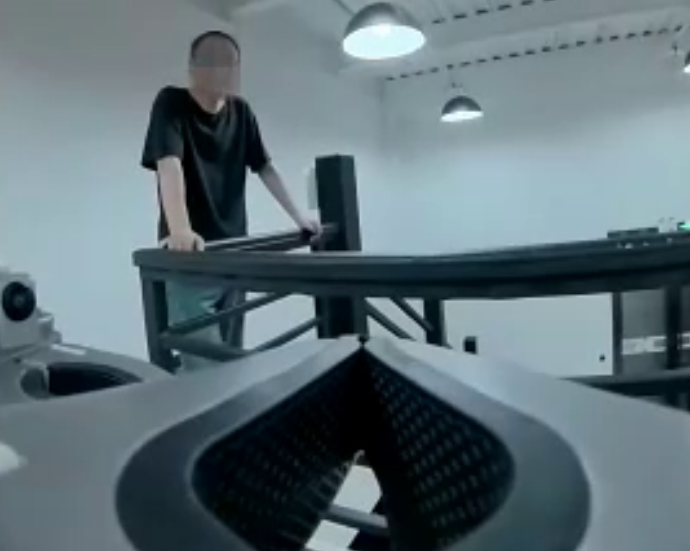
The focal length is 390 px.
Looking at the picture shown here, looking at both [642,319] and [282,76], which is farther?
[642,319]

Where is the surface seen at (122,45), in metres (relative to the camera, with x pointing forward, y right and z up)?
(2.003, -1.458, 1.351)

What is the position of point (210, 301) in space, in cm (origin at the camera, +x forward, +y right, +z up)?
(152.7, -51.6, -11.3)

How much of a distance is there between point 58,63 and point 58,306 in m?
1.34

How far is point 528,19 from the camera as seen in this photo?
3203 millimetres

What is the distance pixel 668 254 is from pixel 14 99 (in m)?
2.57

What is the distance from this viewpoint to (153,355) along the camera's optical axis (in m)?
1.07

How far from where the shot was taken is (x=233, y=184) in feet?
5.11

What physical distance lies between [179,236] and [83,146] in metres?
1.46

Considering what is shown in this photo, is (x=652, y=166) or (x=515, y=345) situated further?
(x=515, y=345)

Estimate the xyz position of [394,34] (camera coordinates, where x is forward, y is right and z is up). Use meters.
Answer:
(1.906, 0.273, 1.344)

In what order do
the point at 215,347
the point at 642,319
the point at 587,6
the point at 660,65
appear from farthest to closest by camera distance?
the point at 642,319, the point at 660,65, the point at 587,6, the point at 215,347

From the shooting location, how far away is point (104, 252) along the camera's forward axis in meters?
2.19

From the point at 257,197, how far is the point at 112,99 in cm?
140.4

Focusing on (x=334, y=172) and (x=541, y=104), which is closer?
(x=334, y=172)

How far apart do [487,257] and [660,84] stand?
5.88m

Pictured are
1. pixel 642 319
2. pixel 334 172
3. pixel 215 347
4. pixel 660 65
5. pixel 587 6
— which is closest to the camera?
pixel 215 347

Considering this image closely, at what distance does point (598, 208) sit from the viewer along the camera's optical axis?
4.83 metres

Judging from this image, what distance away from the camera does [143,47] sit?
7.002 ft

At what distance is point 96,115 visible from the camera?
198.5cm

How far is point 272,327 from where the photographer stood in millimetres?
3427

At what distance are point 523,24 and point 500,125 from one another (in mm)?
1949

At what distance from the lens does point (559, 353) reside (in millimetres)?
5488
